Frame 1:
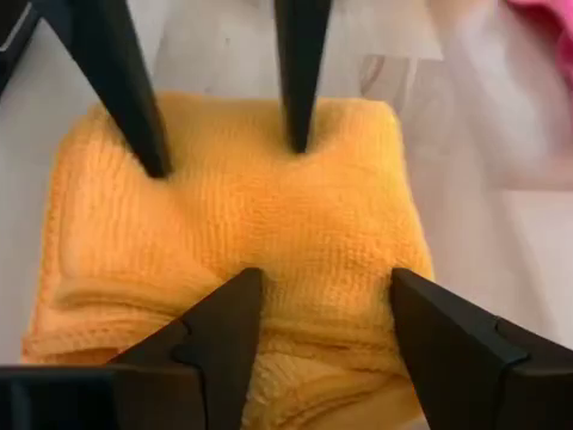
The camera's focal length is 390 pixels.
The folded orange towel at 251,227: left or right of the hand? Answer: left
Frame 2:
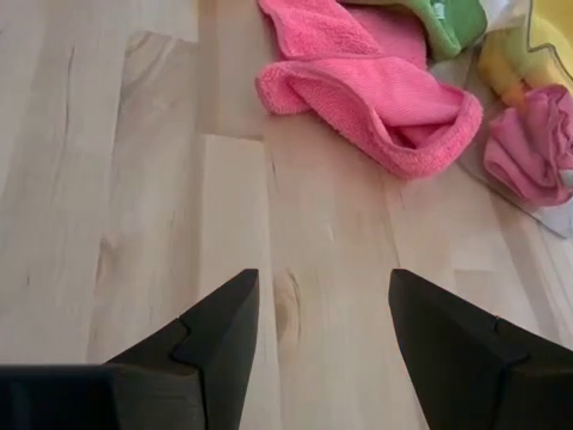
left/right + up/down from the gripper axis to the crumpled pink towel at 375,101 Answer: 46mm to the right / 36mm up
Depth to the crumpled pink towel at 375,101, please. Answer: 272mm
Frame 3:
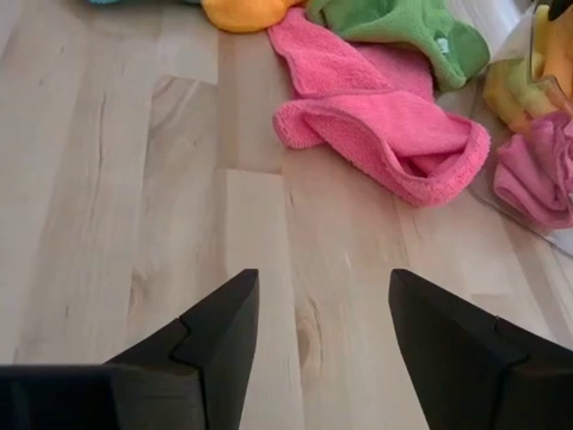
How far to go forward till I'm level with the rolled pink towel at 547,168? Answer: 228mm
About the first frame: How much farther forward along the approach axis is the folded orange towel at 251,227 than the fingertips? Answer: 6mm
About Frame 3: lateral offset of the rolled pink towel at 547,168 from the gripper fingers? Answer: 206mm to the right
